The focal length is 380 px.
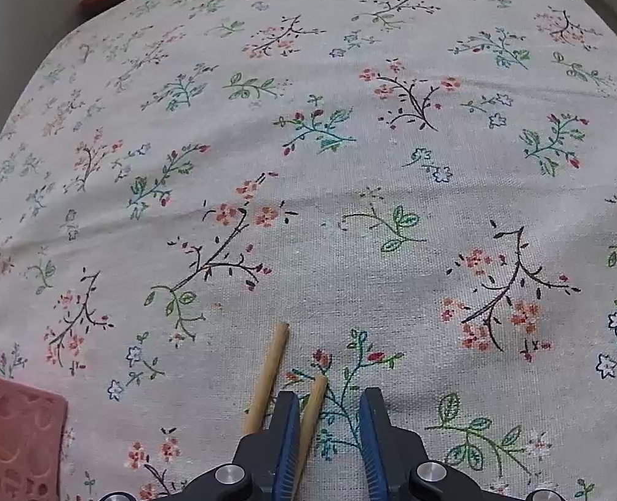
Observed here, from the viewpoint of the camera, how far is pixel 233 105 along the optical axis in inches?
8.07

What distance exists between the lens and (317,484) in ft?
0.358

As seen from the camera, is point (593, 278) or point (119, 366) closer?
point (593, 278)

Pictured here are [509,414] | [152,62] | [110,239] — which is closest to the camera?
[509,414]

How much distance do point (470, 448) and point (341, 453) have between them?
0.142 feet

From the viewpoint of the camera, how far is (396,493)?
0.065 metres

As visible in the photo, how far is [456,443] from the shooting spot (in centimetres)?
10.4

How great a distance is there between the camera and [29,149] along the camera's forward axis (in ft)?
0.865

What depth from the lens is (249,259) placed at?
15.6cm

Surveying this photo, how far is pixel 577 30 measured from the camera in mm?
185

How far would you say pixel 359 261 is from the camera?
144mm

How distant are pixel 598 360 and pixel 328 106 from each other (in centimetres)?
16.8

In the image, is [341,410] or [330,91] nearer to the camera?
[341,410]

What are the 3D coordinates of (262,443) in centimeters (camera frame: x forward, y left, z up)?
(8.6, 1.2, -4.8)

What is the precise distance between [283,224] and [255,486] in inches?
4.32

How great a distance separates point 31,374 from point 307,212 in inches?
6.84

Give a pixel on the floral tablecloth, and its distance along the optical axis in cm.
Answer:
[391,181], 15.8 cm

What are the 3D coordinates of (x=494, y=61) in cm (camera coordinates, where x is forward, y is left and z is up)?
(18.1, -10.3, 11.3)
